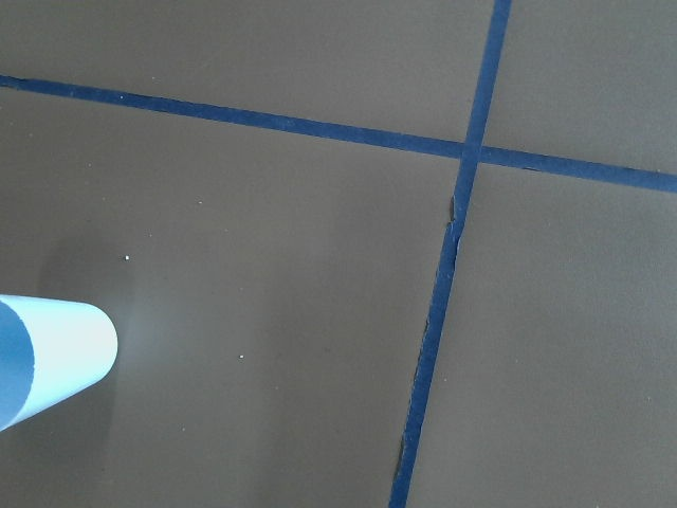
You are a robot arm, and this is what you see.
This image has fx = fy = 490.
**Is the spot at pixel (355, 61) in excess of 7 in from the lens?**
yes

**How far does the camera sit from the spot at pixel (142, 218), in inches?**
~13.5 in

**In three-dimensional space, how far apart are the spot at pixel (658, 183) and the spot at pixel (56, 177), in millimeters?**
~398 mm

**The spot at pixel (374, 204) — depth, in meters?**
~0.311 m

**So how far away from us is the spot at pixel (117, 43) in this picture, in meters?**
~0.352 m

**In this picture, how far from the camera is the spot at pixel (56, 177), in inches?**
~14.0 in

